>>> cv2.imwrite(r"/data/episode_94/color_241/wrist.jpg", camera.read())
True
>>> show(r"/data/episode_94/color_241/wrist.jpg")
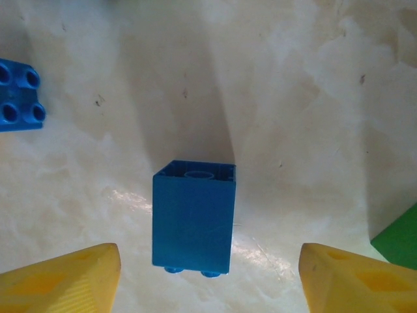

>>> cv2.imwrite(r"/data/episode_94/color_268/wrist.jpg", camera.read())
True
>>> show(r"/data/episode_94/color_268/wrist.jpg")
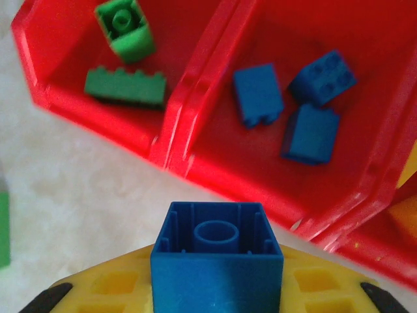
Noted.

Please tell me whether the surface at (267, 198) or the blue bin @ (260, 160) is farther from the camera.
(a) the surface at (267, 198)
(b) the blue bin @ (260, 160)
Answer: b
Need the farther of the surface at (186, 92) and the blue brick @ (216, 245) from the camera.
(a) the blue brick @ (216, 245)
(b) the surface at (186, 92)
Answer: b
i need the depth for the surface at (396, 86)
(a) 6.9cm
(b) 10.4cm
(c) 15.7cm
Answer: c
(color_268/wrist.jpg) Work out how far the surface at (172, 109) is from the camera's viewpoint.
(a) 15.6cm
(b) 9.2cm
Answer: a
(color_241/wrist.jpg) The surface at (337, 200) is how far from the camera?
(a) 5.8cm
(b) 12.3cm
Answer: b
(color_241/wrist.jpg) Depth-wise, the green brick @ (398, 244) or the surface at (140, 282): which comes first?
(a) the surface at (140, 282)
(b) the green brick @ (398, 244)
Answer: b
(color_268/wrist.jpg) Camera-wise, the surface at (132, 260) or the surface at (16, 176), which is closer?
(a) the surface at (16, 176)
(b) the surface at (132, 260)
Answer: b
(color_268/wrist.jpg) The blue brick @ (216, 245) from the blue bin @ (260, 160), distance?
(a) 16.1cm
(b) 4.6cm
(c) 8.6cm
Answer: a
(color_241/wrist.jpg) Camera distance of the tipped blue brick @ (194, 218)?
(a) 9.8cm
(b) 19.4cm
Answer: a
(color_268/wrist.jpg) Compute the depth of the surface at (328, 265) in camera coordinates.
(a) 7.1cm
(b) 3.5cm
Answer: a
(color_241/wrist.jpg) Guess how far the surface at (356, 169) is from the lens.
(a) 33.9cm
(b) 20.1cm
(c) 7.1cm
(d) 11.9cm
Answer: d
